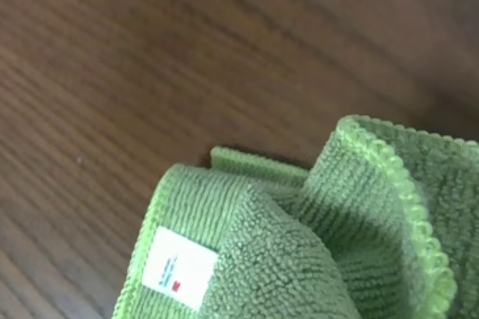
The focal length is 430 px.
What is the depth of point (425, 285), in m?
0.075
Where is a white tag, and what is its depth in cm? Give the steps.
Position in the image: (181, 260)
Opposite edges: (165, 294), (191, 241)
Size in the image = sqrt((191 - 165)**2 + (294 - 241)**2) = 59 px
True size ~ 2.0 cm
Distance from the camera = focal length * true size / size in the image = 430 * 2.0 / 59 = 14.6 cm
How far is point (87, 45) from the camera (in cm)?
18.8
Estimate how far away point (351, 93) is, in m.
0.155
